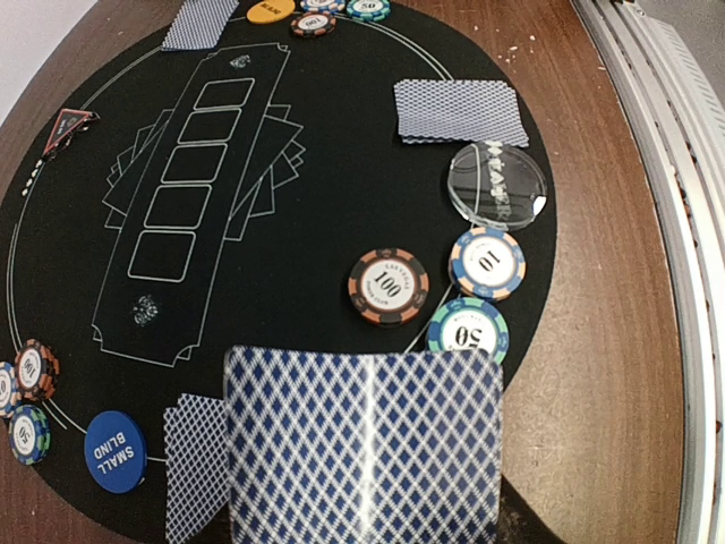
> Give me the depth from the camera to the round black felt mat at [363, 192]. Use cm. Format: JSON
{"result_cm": 22}
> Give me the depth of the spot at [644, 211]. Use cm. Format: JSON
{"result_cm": 21}
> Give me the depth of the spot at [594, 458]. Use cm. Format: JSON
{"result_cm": 16}
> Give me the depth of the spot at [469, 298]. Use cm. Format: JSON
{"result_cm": 18}
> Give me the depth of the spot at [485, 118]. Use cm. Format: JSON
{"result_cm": 23}
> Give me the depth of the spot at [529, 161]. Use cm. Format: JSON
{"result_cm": 22}
